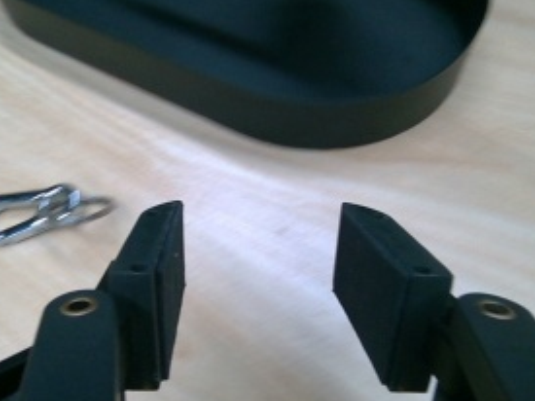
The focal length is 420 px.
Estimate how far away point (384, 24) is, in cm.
22.8
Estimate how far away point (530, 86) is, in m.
0.20
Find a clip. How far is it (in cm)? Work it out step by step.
Position in the image: (35, 211)
Edge pixels: (36, 191), (46, 231)
Span in pixels = sqrt((46 - 36)^2 + (231 - 191)^2) = 41 px
True span ≈ 1.8 cm
Depth = focal length * true span / span in pixels = 420 * 1.8 / 41 = 18.4 cm
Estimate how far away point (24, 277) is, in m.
0.17
